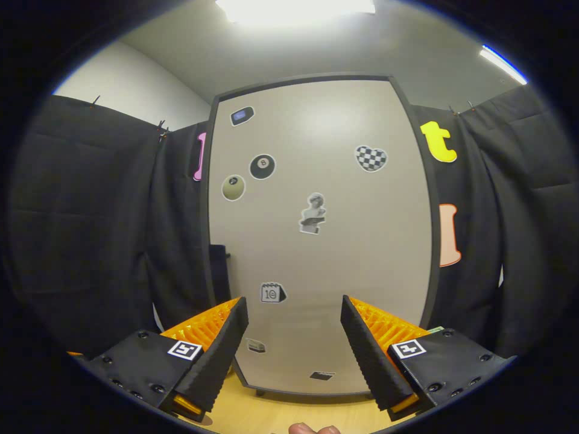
Q: Estimate how far from the lens the shut cabinet door at (322, 241) is. Use a full sentence.
A: Judging by eye, the shut cabinet door at (322, 241) is 0.273 m from the camera.
Q: Give the depth of the spot at (354, 296) relative to the camera. Use a full sentence.
A: From the viewpoint of this photo, the spot at (354, 296) is 0.257 m away.
Q: camera to the spot at (331, 285) distance pls
Use a full sentence.
A: From where the picture was taken, the spot at (331, 285) is about 0.267 m away.
Q: Tell me how far it is between the spot at (249, 281) and the shut cabinet door at (322, 241). Use a full sentence.
A: The distance of the spot at (249, 281) from the shut cabinet door at (322, 241) is about 0.143 m.
Q: Give me the depth of the spot at (249, 281). Use a full sentence.
A: The z-distance from the camera to the spot at (249, 281) is 0.299 m.
Q: Work out how far the spot at (354, 296) is from the spot at (332, 243). Use a full sentence.
A: Between the spot at (354, 296) and the spot at (332, 243), the distance is 0.100 m.
Q: Which is the far one, the spot at (244, 363) or the spot at (406, 172)? Use a full sentence.
A: As for the spot at (244, 363) and the spot at (406, 172), the farther away is the spot at (244, 363).
